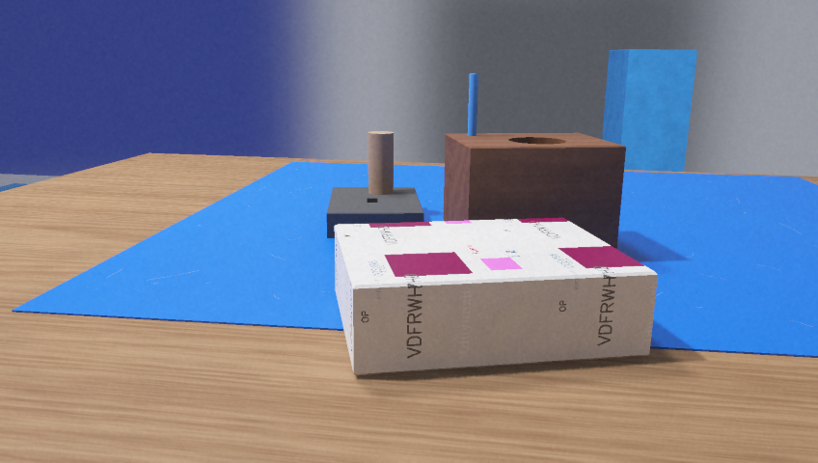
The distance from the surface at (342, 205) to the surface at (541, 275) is 17 centimetres.
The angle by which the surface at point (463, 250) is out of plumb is 90 degrees.
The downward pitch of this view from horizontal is 14 degrees.
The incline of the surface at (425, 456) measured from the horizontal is 0 degrees.
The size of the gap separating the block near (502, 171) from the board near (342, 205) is 1 centimetre.
